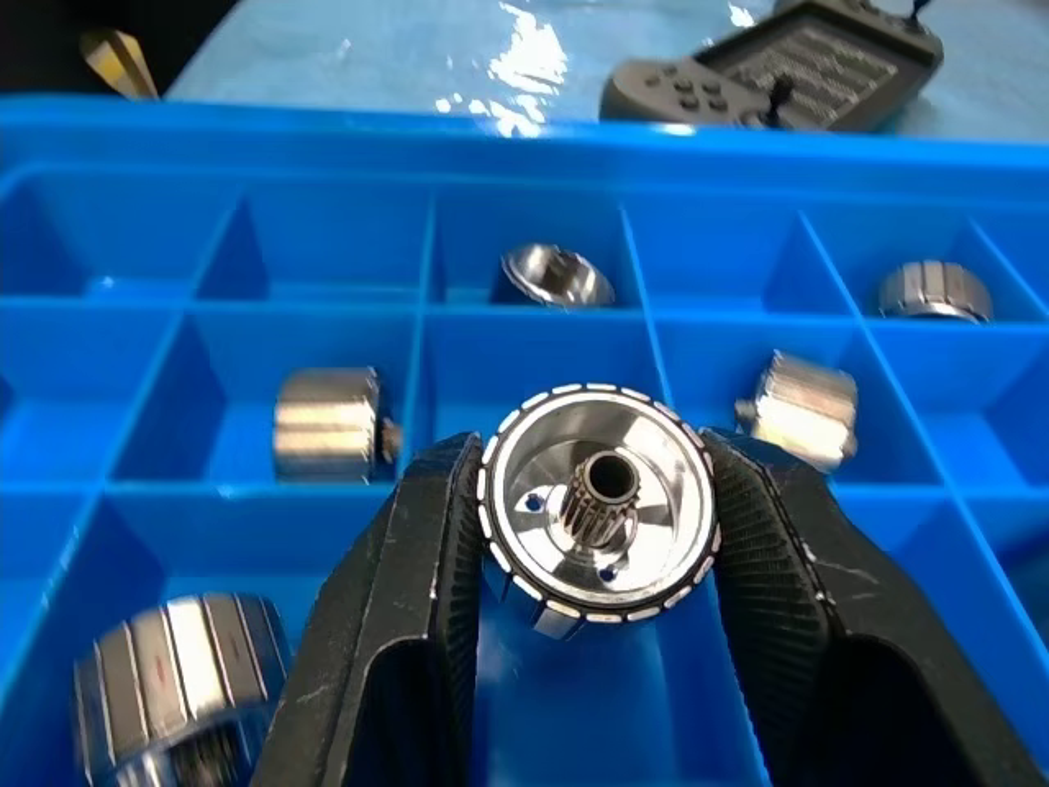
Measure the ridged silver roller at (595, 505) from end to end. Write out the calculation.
True size ≈ 3.5 cm
Edges: (580, 385), (611, 624)
Size in pixels = √((611 - 580)² + (624 - 385)²) = 241 px
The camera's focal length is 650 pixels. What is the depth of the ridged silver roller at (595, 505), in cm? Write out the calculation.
Distance = focal length × true size / size in pixels = 650 × 3.5 / 241 = 9.4 cm
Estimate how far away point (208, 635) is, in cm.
9.9
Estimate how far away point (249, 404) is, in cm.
15.8
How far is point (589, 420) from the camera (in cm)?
9.7
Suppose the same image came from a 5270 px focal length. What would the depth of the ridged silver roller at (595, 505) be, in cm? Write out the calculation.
Distance = focal length × true size / size in pixels = 5270 × 3.5 / 241 = 76.5 cm
